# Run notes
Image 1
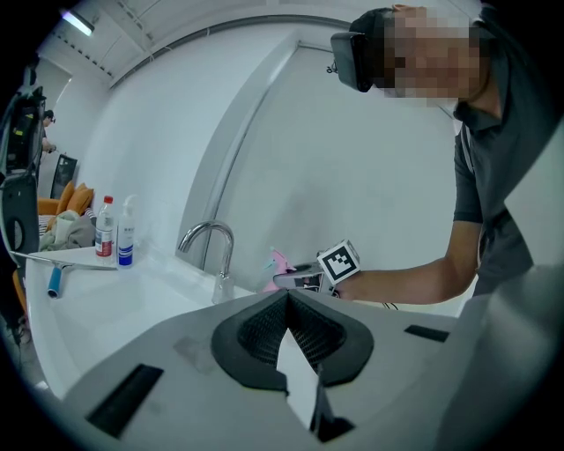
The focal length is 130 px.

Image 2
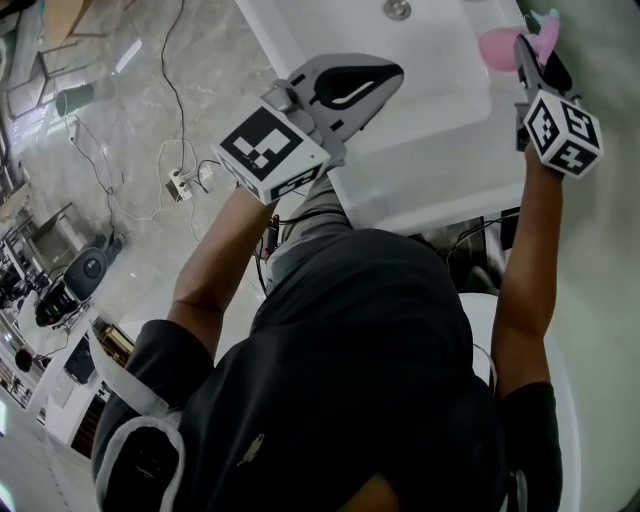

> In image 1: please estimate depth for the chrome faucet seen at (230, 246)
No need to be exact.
35 cm.
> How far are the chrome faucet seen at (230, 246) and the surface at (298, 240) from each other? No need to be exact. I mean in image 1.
32 cm.
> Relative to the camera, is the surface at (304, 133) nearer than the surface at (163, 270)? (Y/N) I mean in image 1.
N.
